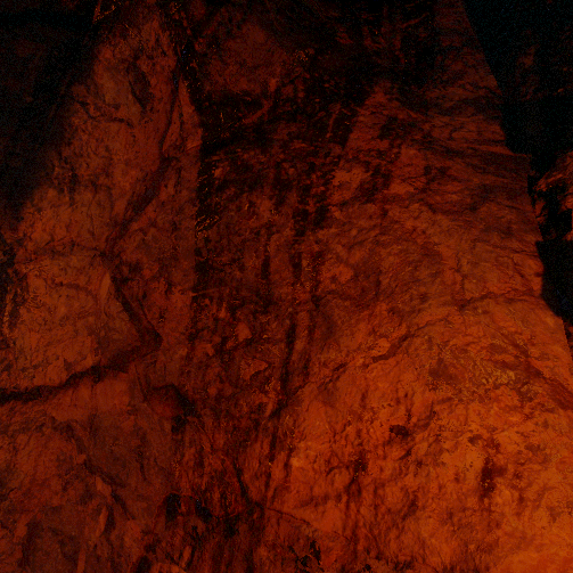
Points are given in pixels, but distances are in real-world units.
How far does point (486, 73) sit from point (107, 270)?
2.41 m

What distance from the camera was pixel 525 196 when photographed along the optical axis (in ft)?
5.49

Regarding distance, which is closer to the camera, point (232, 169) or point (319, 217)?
point (319, 217)

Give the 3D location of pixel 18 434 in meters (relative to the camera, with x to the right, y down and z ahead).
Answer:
(-1.58, 0.88, 2.02)

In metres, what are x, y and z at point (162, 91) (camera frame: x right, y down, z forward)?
(-0.78, -1.20, 2.29)

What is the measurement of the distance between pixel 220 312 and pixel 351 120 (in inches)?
48.5

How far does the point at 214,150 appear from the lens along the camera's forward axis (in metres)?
2.07

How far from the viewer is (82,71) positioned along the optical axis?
95.2 inches

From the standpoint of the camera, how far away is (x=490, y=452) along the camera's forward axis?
1139 millimetres

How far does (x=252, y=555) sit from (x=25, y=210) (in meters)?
2.55

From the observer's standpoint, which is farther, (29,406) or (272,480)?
(29,406)

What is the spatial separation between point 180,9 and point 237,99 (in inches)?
21.0

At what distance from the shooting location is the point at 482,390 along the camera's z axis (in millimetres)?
1233

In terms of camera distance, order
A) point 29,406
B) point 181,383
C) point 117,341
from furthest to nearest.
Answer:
1. point 29,406
2. point 117,341
3. point 181,383

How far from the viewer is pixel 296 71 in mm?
2138

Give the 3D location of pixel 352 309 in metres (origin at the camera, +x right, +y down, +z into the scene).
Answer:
(0.28, 0.10, 1.56)

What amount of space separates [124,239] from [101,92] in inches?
42.5

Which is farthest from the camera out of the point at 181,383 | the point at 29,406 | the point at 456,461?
the point at 29,406

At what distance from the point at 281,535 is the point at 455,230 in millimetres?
1381

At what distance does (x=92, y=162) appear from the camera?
2.46 meters

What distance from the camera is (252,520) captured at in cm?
139

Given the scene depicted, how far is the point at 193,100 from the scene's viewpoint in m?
2.12
